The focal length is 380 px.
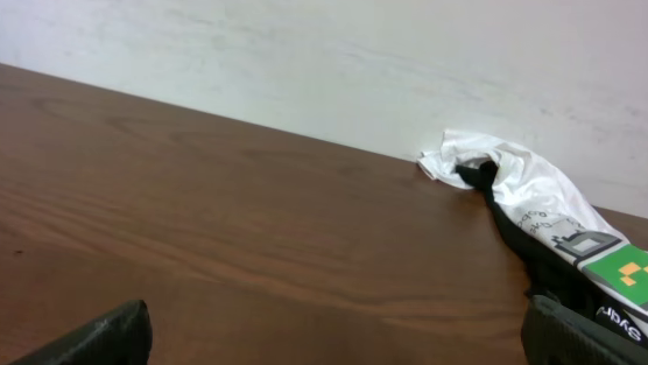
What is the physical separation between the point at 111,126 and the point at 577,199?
64.0 centimetres

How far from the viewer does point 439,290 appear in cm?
36.3

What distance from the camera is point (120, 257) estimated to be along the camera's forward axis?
0.32 m

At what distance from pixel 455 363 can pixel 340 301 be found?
104 millimetres

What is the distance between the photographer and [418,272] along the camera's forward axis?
1.254ft

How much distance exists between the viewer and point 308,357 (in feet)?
0.90

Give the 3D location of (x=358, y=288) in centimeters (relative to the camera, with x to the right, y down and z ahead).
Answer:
(3.2, 9.7, 34.5)

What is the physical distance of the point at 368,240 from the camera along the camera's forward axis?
1.355 ft

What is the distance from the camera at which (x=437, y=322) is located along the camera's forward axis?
0.33 m

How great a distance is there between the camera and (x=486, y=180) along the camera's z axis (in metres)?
0.56

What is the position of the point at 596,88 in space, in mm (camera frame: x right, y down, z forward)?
(392, -136, 533)

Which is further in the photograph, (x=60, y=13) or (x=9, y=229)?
(x=60, y=13)

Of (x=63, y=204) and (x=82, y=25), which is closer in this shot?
(x=63, y=204)

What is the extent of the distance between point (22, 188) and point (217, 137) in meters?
0.24

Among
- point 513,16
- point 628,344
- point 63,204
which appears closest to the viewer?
point 628,344

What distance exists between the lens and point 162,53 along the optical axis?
587 mm

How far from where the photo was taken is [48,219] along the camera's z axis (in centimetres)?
34.2

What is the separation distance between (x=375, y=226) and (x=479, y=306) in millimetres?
139

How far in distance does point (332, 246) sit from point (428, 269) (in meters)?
0.10

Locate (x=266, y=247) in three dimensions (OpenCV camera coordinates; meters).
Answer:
(-0.056, 0.063, 0.368)

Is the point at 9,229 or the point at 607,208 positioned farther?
the point at 607,208

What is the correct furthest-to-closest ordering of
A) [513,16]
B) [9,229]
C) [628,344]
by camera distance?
[513,16] > [9,229] > [628,344]

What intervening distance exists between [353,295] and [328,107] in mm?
338
